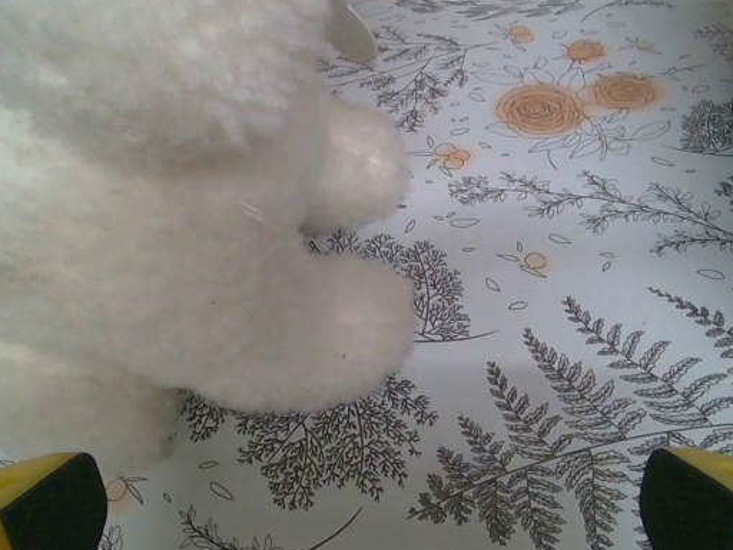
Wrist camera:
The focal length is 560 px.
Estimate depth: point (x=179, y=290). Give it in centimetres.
11.6
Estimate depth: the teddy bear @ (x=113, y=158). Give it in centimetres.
8.9
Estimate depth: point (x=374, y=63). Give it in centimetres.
30.0
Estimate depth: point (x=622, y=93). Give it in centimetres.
26.1
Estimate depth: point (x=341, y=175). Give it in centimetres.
19.8
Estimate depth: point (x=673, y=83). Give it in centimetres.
26.1
